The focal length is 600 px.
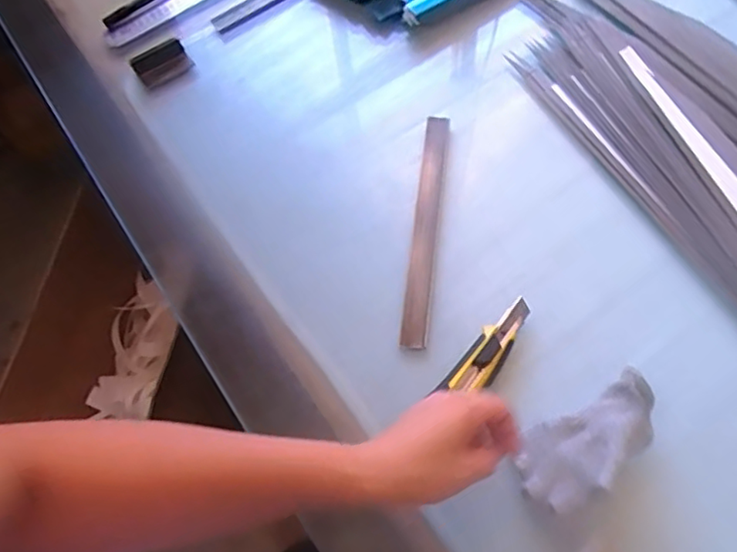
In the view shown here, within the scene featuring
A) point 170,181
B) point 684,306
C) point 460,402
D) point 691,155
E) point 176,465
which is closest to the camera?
point 176,465

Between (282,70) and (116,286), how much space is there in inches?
24.95

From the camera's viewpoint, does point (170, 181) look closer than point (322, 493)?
No

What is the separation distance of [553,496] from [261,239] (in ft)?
1.539

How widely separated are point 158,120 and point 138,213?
136 mm

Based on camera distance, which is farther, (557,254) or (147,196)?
(147,196)

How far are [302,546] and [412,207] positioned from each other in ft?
2.915

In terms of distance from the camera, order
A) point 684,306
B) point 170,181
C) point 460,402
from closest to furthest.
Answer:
point 460,402
point 684,306
point 170,181

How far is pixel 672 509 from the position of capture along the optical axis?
51.7 centimetres

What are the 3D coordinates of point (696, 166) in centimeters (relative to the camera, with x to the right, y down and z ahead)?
(38.5, -12.8, 68.8)

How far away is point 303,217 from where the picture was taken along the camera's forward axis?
30.12 inches

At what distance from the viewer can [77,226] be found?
3.690ft

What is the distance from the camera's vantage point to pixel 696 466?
0.536 m

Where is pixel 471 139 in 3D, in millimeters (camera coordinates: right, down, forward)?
(126, -165, 722)

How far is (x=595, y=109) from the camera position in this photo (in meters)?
0.734

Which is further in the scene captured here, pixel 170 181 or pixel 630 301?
pixel 170 181

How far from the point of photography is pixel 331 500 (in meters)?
0.408

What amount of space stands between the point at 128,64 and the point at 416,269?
508 millimetres

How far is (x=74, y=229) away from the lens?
1125mm

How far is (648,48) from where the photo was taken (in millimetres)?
745

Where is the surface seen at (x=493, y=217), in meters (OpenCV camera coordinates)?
(0.141, -0.066, 0.671)

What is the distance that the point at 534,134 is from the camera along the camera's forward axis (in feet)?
2.351

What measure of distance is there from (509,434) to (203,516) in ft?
0.761
